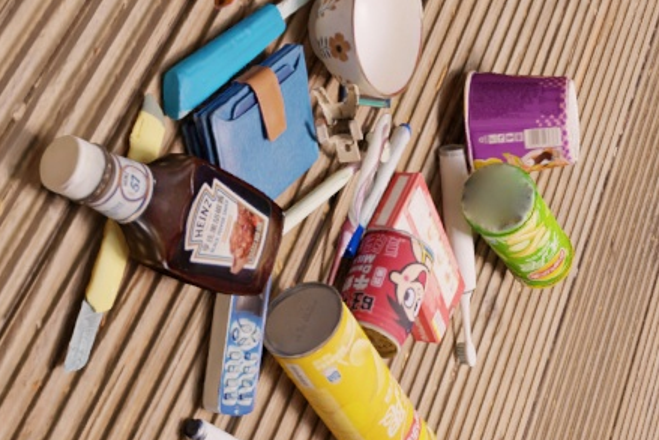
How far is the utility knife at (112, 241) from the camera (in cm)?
89.2
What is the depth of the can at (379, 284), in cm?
115.0
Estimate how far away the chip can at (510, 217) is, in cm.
134.1
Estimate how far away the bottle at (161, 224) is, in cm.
89.0
